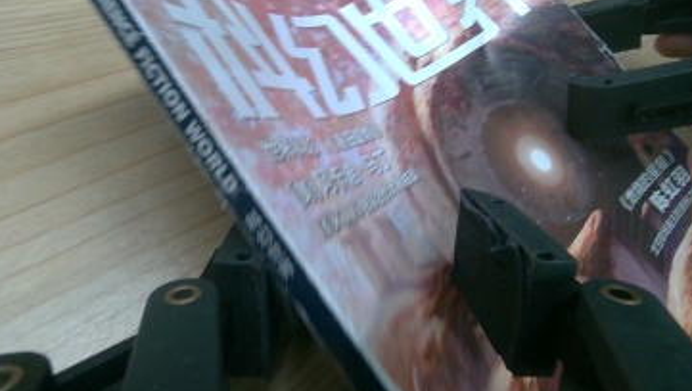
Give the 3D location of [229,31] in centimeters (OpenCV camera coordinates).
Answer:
(-2.7, -3.8, 9.5)

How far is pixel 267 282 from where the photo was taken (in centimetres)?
7.8

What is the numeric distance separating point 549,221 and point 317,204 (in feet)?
0.259

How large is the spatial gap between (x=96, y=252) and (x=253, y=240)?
0.139ft

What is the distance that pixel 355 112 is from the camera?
4.45 inches

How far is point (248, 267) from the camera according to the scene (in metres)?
0.073

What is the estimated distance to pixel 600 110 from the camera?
145 mm

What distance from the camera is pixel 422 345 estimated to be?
86 mm

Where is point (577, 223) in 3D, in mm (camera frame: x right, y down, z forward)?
(72, 9, 132)

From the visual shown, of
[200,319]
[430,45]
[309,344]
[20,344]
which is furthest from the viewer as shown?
[430,45]

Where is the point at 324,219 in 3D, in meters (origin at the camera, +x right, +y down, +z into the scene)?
(-0.005, 0.005, 0.087)

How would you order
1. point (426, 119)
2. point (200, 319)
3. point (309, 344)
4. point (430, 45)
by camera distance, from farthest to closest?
point (430, 45)
point (426, 119)
point (309, 344)
point (200, 319)

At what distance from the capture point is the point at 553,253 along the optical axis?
0.239 feet

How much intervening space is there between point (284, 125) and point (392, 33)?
2.83 inches

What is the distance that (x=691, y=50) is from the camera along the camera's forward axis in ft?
0.610

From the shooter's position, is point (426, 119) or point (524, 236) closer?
point (524, 236)

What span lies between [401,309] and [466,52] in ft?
0.370

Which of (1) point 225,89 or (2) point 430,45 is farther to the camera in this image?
(2) point 430,45

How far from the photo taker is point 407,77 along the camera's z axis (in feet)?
0.455

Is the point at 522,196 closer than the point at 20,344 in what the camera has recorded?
No

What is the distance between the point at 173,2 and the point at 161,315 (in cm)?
8.1

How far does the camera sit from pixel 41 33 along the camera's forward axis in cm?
11.6
